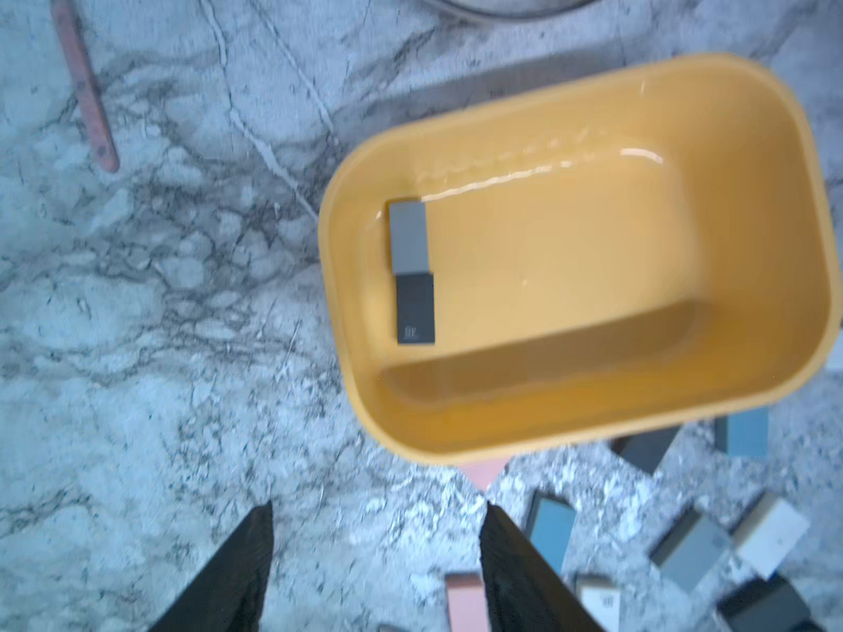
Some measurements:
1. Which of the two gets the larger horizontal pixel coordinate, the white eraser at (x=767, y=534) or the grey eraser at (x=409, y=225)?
the white eraser
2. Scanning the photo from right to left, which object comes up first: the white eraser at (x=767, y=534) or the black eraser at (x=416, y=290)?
the white eraser
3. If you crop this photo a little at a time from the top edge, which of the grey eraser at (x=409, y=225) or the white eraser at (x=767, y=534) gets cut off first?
the grey eraser
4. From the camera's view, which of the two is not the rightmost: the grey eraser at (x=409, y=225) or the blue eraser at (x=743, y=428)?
the grey eraser
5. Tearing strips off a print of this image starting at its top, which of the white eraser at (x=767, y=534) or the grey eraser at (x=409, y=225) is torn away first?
the grey eraser
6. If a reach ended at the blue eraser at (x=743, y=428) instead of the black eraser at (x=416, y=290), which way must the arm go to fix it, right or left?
left
